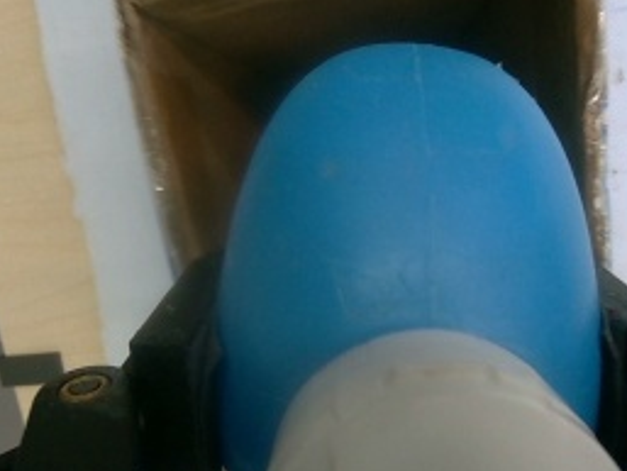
estimated 3D distance, point (6, 323) to point (137, 147) ... 0.152 m
camera-to-point (167, 399) distance ... 0.073 m
point (201, 35) camera range ... 0.142 m
